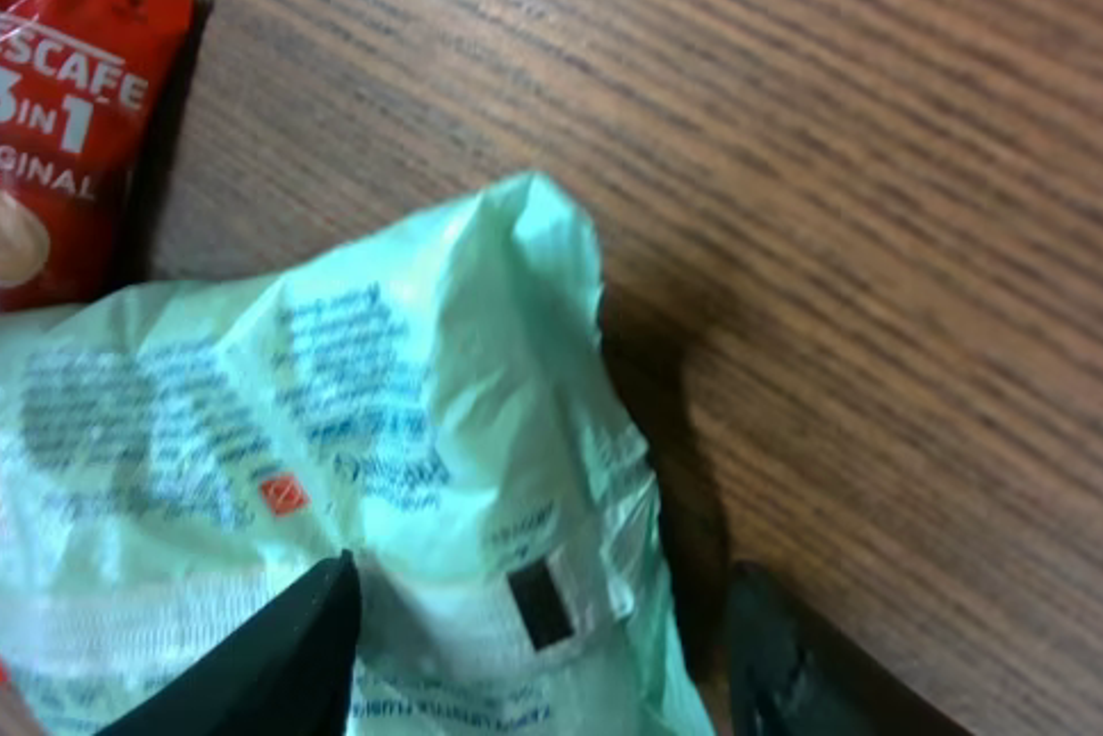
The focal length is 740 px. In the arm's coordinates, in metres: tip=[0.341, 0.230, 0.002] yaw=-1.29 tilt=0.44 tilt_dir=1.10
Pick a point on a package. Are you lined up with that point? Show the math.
Package: at (176, 438)
Spot straight below the gripper: (540, 595)
Gap right in the image ~ -0.048 m
Gap up in the image ~ 0.018 m
Image right, in the arm's axes = (cos(yaw), sin(yaw)) = (cos(-1.29), sin(-1.29)) = (0.277, -0.961)
Image up, in the arm's axes = (-sin(yaw), cos(yaw)) = (0.961, 0.277)
Move = gap right * image right + gap up * image up = -0.048 * (0.277, -0.961) + 0.018 * (0.961, 0.277) = (0.004, 0.051) m
New position = tip + move = (0.341, 0.230) + (0.004, 0.051) = (0.345, 0.281) m
Length of the move = sqrt(0.004**2 + 0.051**2) = 0.051 m
Lined up (within 0.02 m)? 0.051 >= 0.02, so no
